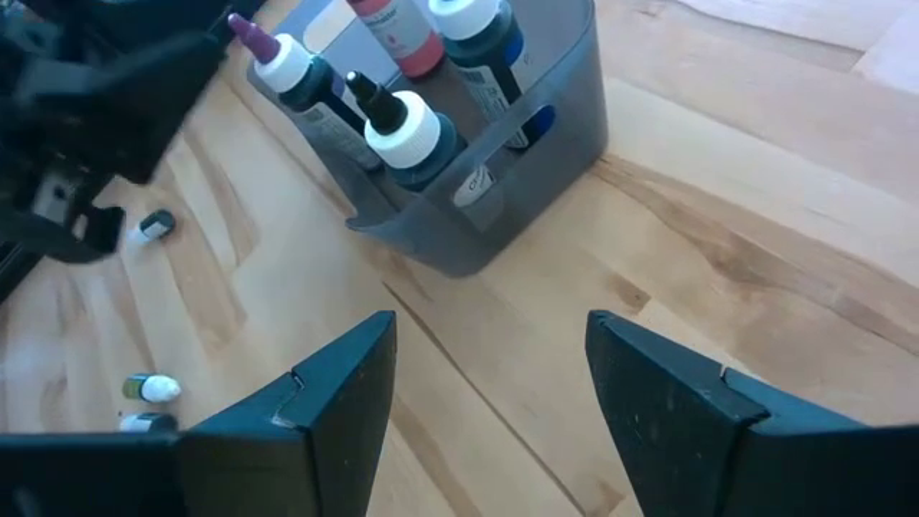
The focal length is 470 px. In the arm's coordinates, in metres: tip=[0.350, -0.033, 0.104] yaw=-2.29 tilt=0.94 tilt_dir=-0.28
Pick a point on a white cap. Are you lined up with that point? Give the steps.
White cap: at (404, 148)
Where the gripper would land if it went straight down: (617, 404)
Error right in the image ≈ -0.045 m
Error up in the image ≈ 0.083 m
Image right, in the arm's axes = (cos(yaw), sin(yaw)) = (cos(-2.29), sin(-2.29)) = (-0.659, -0.752)
Image up, in the arm's axes = (-sin(yaw), cos(yaw)) = (0.752, -0.659)
Move = error right · image right + error up · image up = -0.045 · (-0.659, -0.752) + 0.083 · (0.752, -0.659) = (0.092, -0.021) m
Target = tip + move = (0.350, -0.033) + (0.092, -0.021) = (0.442, -0.054) m
Length of the move = √(0.092² + (-0.021)²) = 0.094 m
Lined up (within 0.02 m)? 0.094 ≥ 0.02, so no
